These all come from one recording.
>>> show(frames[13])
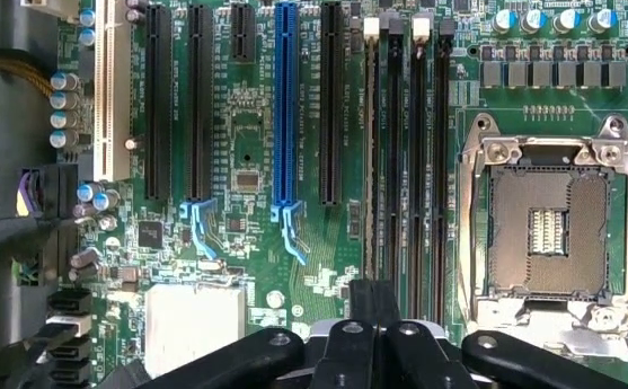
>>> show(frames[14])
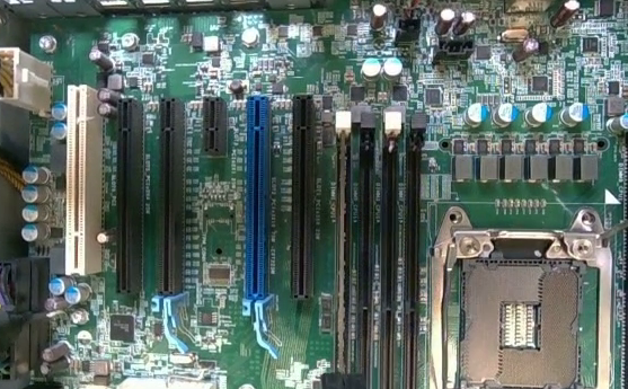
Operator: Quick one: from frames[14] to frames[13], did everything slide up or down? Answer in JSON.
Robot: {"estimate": "up"}
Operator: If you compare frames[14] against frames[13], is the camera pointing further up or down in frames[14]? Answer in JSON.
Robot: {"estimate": "up"}
